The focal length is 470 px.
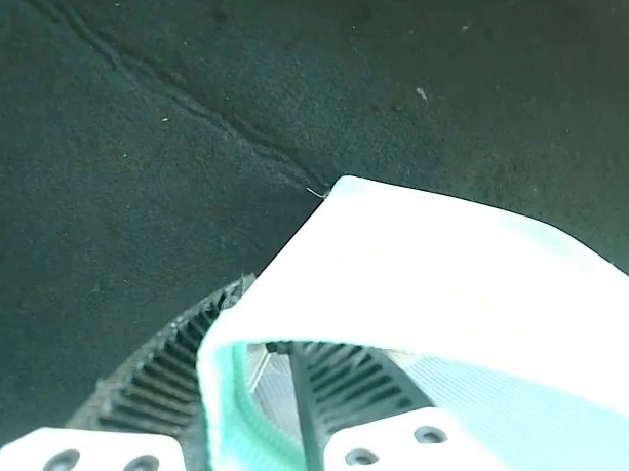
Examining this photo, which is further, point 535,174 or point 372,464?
point 535,174

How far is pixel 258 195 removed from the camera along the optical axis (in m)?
0.25

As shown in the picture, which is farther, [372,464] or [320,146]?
[320,146]

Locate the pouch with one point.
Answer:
[450, 300]

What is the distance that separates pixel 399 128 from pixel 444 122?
25mm

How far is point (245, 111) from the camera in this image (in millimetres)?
256

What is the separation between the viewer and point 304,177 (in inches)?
10.10

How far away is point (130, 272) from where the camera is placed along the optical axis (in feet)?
0.81

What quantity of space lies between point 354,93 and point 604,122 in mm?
135

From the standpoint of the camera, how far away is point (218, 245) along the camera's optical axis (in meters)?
0.25

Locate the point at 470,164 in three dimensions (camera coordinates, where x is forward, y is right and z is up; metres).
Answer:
(0.256, 0.085, 0.039)

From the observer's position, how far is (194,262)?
0.25 metres

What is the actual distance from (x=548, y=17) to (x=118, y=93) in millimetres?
239

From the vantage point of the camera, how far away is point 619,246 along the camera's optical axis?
24.8cm

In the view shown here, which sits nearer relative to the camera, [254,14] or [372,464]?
[372,464]

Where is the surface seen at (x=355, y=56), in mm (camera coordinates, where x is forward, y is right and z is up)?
(265, 23, 101)

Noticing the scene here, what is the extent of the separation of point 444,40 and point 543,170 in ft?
0.29

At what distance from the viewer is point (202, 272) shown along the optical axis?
249 mm
